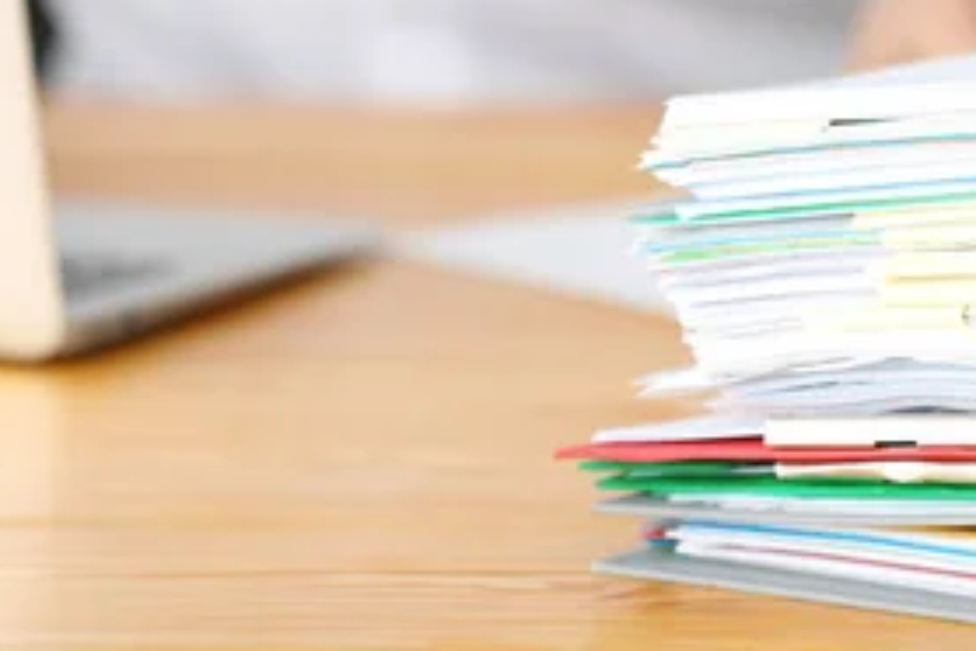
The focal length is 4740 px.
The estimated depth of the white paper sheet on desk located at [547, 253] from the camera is 1.85 m.
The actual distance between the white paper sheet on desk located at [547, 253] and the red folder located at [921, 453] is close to 0.49 m.
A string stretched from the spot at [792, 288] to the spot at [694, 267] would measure 0.04 m.
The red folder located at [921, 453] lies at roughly 1.37 m from the camera.
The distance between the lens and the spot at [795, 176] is 1.39 m.
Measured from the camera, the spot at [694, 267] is 1.42 m away.
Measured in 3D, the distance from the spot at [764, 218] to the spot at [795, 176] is 0.02 m.
